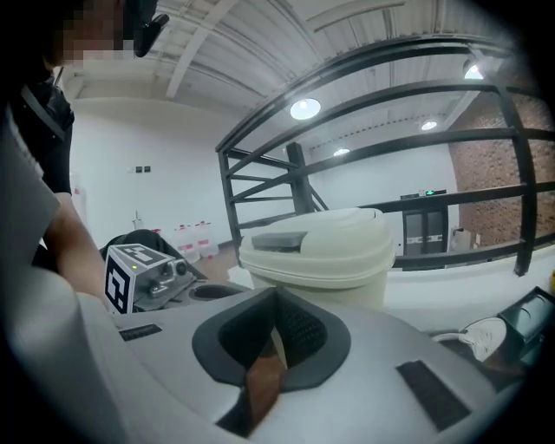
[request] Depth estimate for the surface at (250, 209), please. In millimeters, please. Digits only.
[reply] 2843
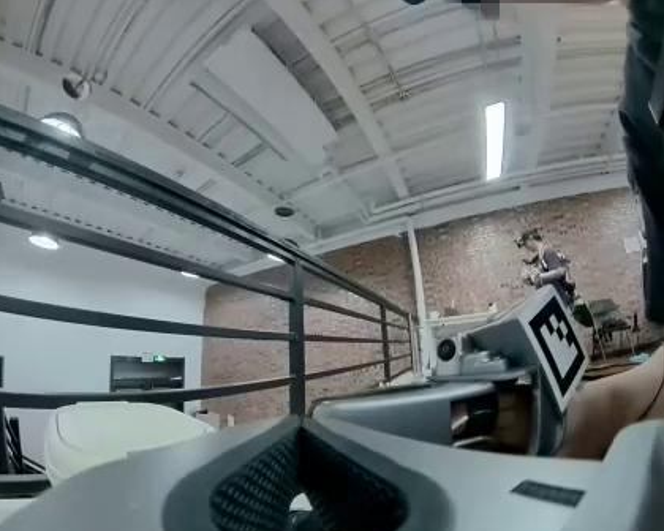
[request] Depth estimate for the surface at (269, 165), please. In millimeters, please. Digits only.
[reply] 3734
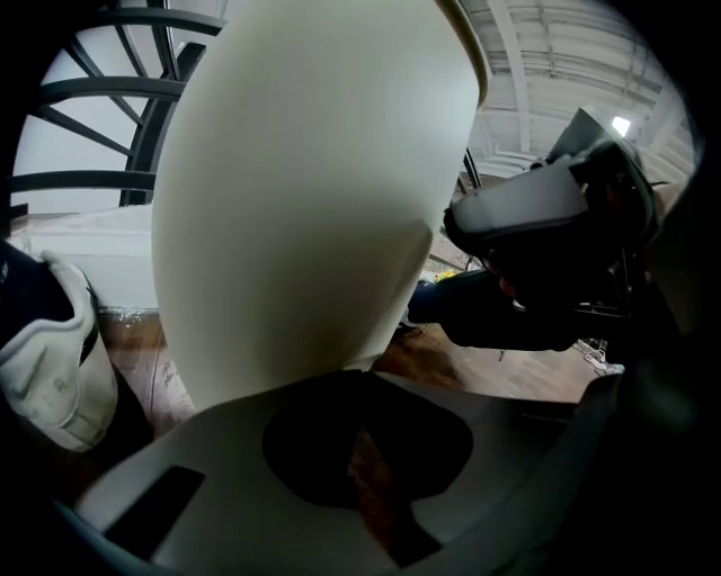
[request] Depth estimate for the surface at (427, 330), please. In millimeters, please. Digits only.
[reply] 494
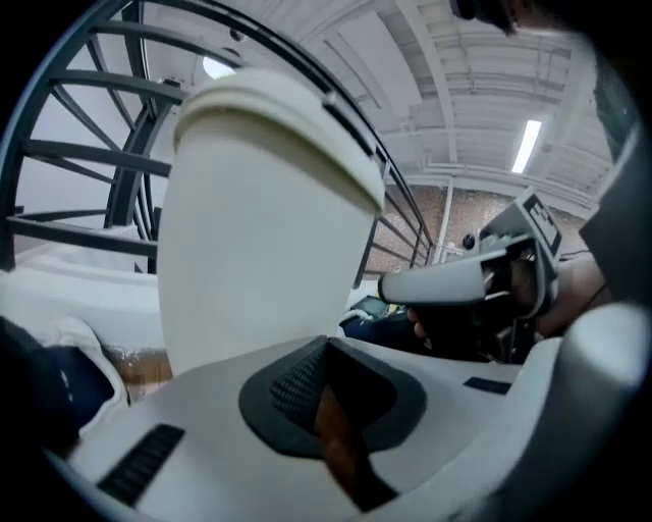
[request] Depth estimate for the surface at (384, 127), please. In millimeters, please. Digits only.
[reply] 2885
